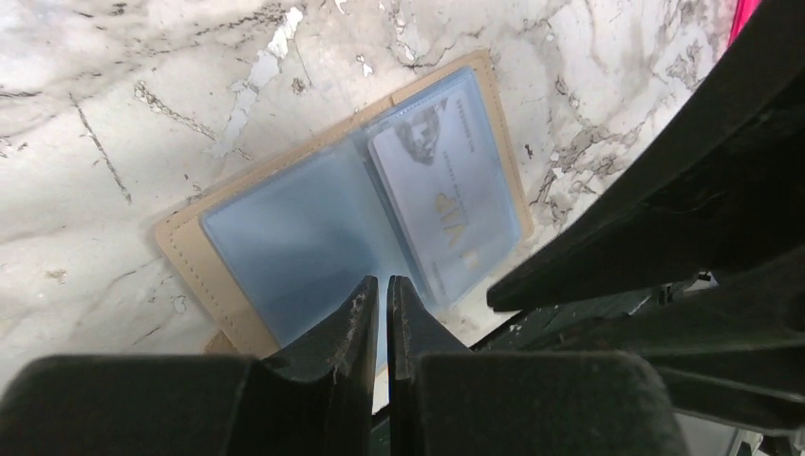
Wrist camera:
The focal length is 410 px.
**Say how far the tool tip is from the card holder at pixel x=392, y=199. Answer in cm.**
4.5

